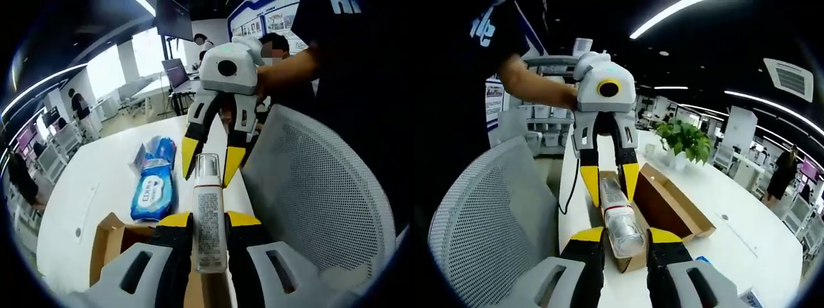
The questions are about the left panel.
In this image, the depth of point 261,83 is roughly 9 in.
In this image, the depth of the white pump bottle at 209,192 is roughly 5 in.
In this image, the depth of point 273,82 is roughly 9 in.
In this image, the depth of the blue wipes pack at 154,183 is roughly 14 in.
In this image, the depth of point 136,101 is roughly 125 in.
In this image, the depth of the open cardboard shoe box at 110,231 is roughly 9 in.
